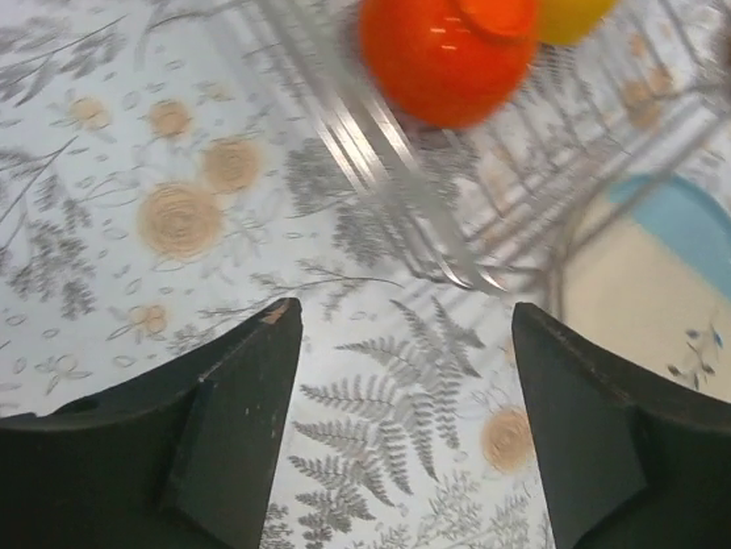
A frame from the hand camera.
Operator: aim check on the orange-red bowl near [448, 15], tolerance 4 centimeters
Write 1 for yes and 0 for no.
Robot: 1
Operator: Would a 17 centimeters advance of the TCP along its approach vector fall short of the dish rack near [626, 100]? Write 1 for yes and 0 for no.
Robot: 1
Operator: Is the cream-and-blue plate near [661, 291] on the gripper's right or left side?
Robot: The lateral correction needed for the cream-and-blue plate near [661, 291] is to the right.
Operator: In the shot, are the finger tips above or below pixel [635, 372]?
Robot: The finger tips appear above pixel [635, 372] in the shot.
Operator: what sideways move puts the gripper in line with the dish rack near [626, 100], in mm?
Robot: Relative to the jaws, the side-to-side position of the dish rack near [626, 100] is 177 millimeters to the right.
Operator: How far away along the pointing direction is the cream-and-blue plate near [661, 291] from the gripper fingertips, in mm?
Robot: Counting only the direction the gripper points, the cream-and-blue plate near [661, 291] is ahead of the jaw tips by 142 millimeters.
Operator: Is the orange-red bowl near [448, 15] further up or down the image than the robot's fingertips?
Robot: In the image, the orange-red bowl near [448, 15] appears further up.
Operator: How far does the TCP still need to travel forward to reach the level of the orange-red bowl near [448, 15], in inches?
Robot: The axial distance from the jaws to the orange-red bowl near [448, 15] is 6.9 inches.
